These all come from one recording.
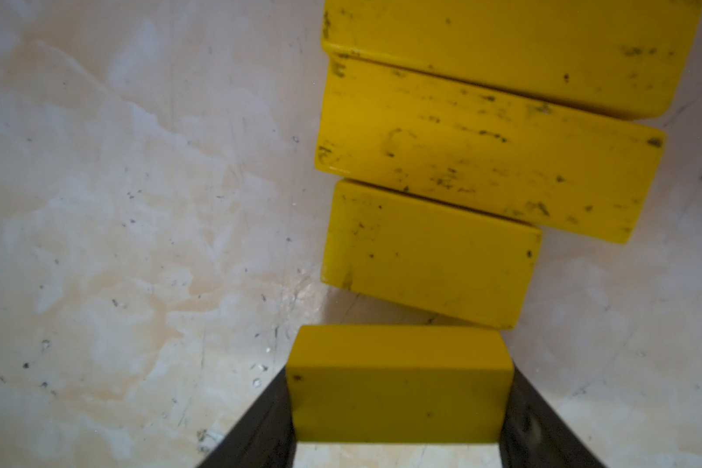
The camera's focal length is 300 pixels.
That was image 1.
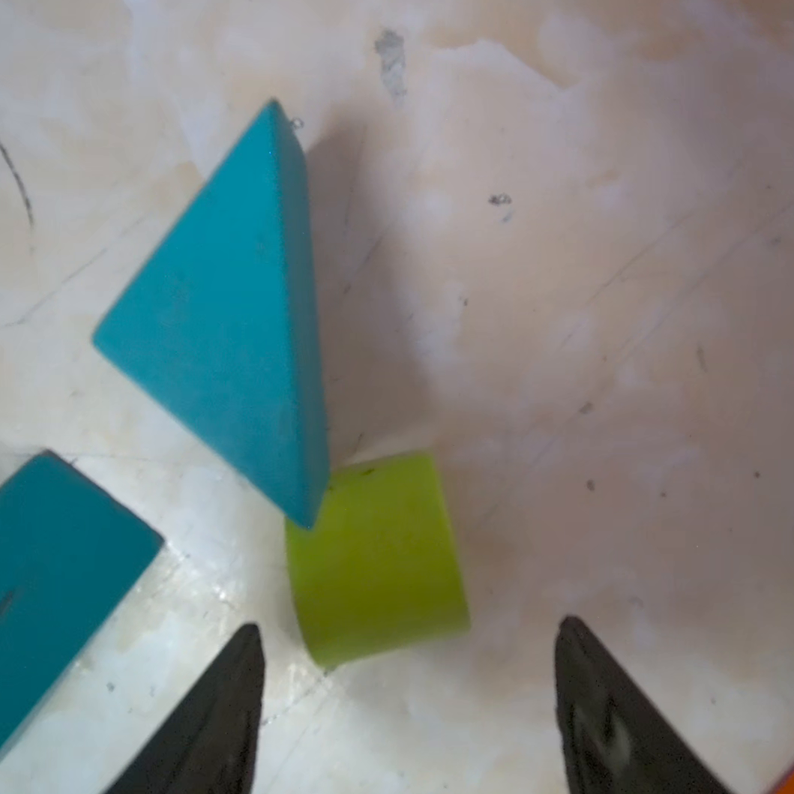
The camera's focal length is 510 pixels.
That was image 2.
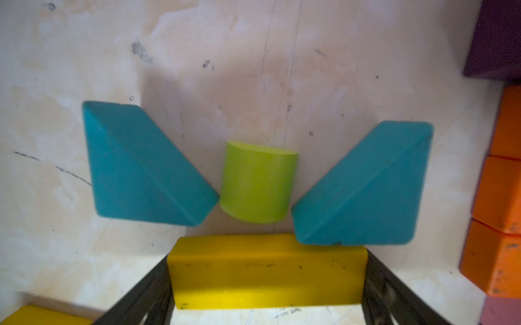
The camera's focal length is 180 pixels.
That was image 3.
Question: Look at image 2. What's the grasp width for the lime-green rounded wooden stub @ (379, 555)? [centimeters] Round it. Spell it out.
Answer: Three centimetres.

